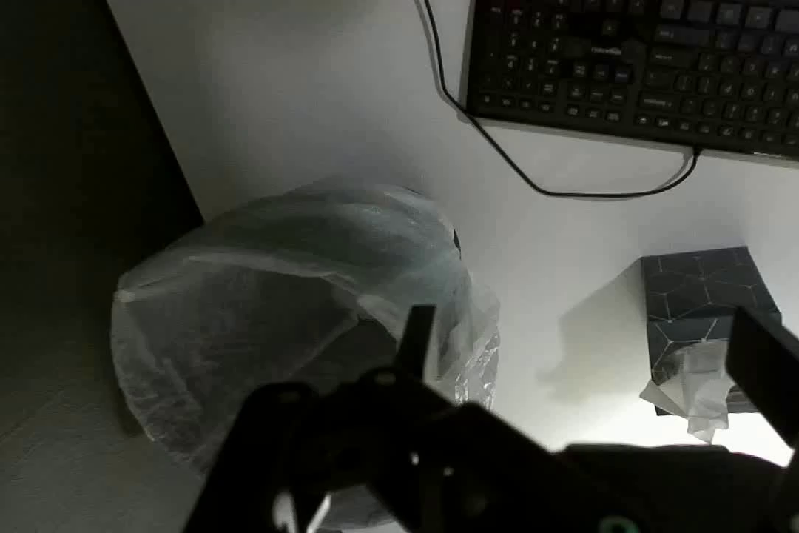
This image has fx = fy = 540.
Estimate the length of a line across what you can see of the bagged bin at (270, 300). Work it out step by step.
True size ≈ 28.7 cm
Opposite edges: (114, 362), (469, 278)
Size in pixels = √((469 - 114)² + (362 - 278)²) = 365 px
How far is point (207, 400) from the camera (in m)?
0.499
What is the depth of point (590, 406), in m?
0.716
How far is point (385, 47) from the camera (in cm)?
53.8
